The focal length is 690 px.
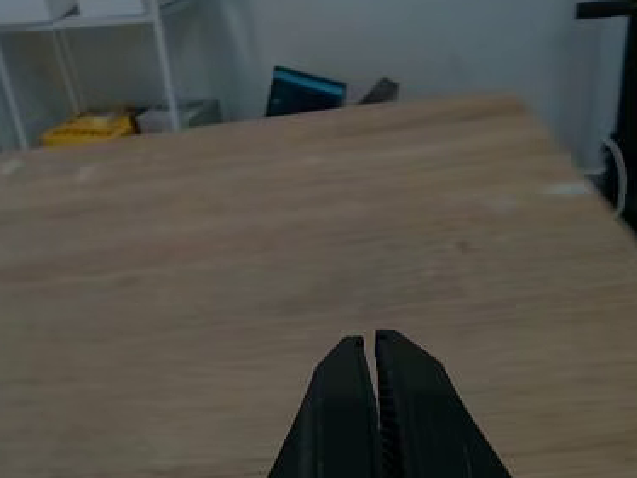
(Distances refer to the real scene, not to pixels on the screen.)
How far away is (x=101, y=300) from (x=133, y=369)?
73 millimetres

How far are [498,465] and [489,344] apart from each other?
238mm

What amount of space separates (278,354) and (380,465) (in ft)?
0.817

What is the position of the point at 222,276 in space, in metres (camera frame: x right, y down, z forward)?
(-0.054, 0.021, 0.391)

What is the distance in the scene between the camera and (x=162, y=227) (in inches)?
17.95

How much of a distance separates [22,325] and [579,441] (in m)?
0.283

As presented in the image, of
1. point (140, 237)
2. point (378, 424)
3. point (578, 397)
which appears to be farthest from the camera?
point (140, 237)

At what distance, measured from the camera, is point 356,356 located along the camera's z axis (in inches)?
3.75

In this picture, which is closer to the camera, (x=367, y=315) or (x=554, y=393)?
(x=554, y=393)

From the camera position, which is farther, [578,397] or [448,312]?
[448,312]

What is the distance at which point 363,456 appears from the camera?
0.246 feet

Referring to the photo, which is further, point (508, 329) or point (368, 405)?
point (508, 329)

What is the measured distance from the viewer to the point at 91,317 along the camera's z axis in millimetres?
370

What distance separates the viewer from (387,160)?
0.505 metres

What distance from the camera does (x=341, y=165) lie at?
0.506 meters

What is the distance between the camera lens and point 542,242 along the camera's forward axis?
0.378 metres

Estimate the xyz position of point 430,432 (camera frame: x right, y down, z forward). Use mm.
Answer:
(13, 22, 79)

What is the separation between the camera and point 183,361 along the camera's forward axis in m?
0.325

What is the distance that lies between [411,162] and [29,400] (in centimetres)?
30.0

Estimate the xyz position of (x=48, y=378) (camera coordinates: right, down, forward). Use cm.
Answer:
(-12.9, 6.7, 32.5)

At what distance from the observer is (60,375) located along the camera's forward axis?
327 mm

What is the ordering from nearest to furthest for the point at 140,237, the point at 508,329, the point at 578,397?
the point at 578,397
the point at 508,329
the point at 140,237

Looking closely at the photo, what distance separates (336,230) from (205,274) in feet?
0.275
